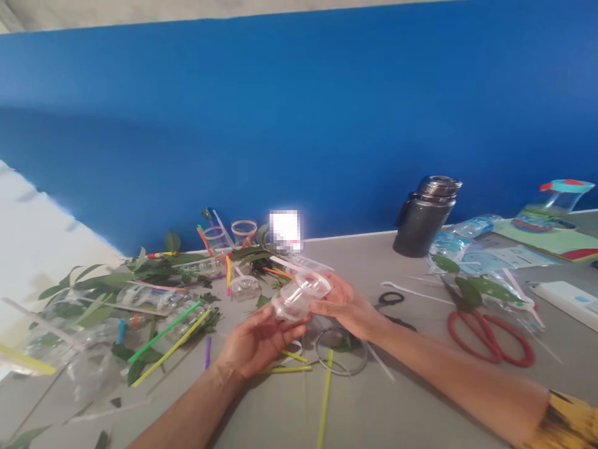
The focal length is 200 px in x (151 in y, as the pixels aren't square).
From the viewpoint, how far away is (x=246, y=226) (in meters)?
0.498

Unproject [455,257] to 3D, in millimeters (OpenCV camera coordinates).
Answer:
(359, 100, 477)

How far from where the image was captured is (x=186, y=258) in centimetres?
58.0

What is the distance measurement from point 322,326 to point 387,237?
376 mm

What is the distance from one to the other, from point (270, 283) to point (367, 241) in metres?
0.324

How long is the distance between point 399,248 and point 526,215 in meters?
0.388

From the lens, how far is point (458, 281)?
1.364 feet

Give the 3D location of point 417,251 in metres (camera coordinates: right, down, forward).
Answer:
(0.307, 0.092, 0.534)

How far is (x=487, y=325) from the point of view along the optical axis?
368 millimetres

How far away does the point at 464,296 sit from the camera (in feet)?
1.358

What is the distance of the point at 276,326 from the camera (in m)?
0.329

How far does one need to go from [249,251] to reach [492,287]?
501 millimetres

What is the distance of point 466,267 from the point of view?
0.507 m

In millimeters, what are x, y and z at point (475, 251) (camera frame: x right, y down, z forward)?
(476, 98, 564)

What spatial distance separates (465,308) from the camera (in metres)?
0.402

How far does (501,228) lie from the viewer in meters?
0.643

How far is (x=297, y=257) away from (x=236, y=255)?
0.158 metres

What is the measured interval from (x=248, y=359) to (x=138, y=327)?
265 millimetres
